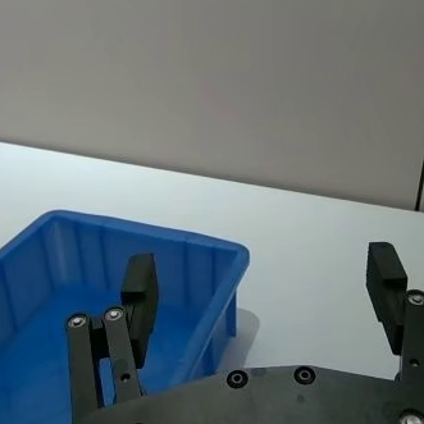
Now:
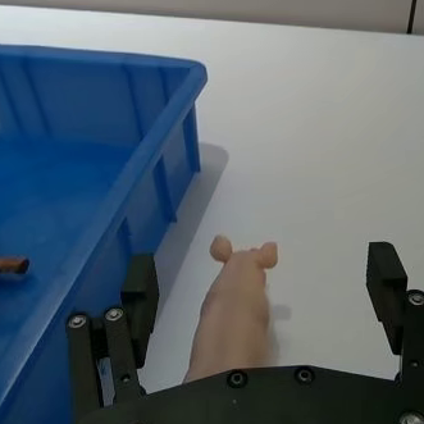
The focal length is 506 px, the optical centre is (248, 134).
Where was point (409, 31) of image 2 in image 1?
[416, 207]
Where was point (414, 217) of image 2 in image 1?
hidden
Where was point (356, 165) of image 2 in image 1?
[370, 340]
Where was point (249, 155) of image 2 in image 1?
[277, 322]
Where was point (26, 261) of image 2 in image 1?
hidden
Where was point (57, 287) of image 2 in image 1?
out of view
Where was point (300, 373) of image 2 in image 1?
on the gripper
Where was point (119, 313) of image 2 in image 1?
on the gripper
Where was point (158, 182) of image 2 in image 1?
[207, 351]
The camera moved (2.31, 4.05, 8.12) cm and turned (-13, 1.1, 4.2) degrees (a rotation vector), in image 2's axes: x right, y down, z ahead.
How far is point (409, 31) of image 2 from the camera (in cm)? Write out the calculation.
Match in image 1: (416, 207)
Lens distortion: small
Corrected for the turn = (416, 207) rotated by (13, -1.1, -4.2) degrees = (405, 80)
Shift in y = 80 − 31 = 49 px
Pixels from centre = 80 − 134 = -54 px
Depth = (focal length × move down − pixels from centre × move ahead) / shift = (506 × 4.05 − (-54) × 8.12) / 49 = (2049.3 − (-438.48)) / 49 = 2487.78 / 49 = 50.8 cm
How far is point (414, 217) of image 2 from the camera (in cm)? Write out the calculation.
Match in image 1: hidden, so can't triangulate
Estimated depth ≈ 30.7 cm
